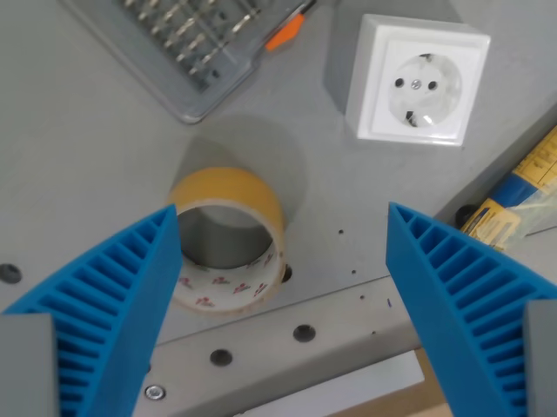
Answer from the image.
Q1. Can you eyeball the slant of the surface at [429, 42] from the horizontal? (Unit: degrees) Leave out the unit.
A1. 11

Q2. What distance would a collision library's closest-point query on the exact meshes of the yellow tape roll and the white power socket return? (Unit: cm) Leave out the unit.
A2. 7

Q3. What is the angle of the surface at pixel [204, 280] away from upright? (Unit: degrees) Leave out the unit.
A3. 2

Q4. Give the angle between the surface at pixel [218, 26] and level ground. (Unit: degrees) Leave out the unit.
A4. 4

